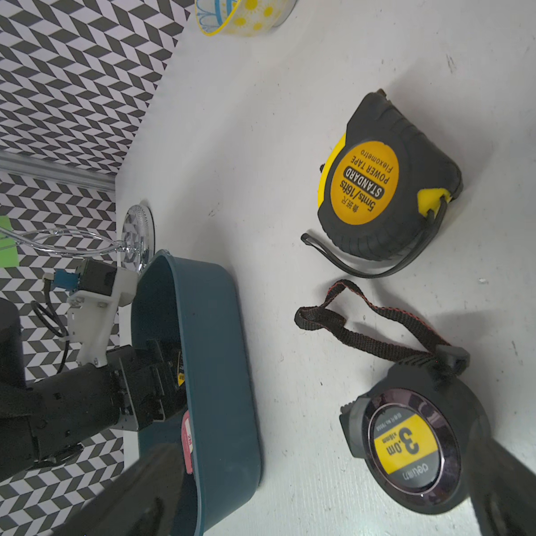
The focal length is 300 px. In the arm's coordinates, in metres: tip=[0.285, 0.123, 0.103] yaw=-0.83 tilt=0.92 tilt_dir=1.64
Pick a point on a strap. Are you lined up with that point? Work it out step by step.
Strap: at (312, 319)
Spot straight below the gripper: (395, 405)
Error right in the picture ≈ -0.062 m
Error up in the picture ≈ 0.033 m
Picture right, in the arm's axes = (cos(yaw), sin(yaw)) = (cos(-0.83), sin(-0.83)) = (0.675, -0.738)
Picture up, in the arm's axes = (-sin(yaw), cos(yaw)) = (0.738, 0.675)
Move = error right × picture right + error up × picture up = -0.062 × (0.675, -0.738) + 0.033 × (0.738, 0.675) = (-0.017, 0.068) m
New position = tip + move = (0.285, 0.123) + (-0.017, 0.068) = (0.268, 0.191) m
Length of the move = √((-0.017)² + 0.068²) = 0.070 m
Lined up (within 0.02 m)? 0.070 ≥ 0.02, so no
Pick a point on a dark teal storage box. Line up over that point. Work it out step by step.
Dark teal storage box: at (184, 304)
Spot straight below the gripper: (395, 405)
Error right in the picture ≈ -0.178 m
Error up in the picture ≈ 0.039 m
Picture right, in the arm's axes = (cos(yaw), sin(yaw)) = (cos(-0.83), sin(-0.83)) = (0.675, -0.738)
Picture up, in the arm's axes = (-sin(yaw), cos(yaw)) = (0.738, 0.675)
Move = error right × picture right + error up × picture up = -0.178 × (0.675, -0.738) + 0.039 × (0.738, 0.675) = (-0.091, 0.158) m
New position = tip + move = (0.285, 0.123) + (-0.091, 0.158) = (0.194, 0.281) m
Length of the move = √((-0.091)² + 0.158²) = 0.182 m
Lined up before moving (within 0.02 m)? 0.182 ≥ 0.02, so no
